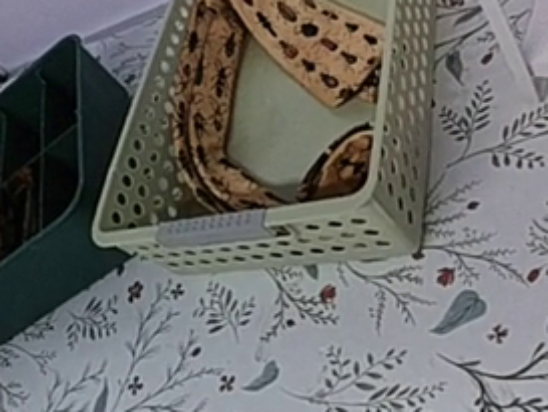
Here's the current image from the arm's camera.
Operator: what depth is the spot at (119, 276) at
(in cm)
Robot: 54.4 cm
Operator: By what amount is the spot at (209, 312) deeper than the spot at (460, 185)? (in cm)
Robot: 6.3 cm
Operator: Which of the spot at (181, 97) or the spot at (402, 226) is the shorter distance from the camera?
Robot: The spot at (402, 226)
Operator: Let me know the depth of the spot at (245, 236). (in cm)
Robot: 37.9 cm
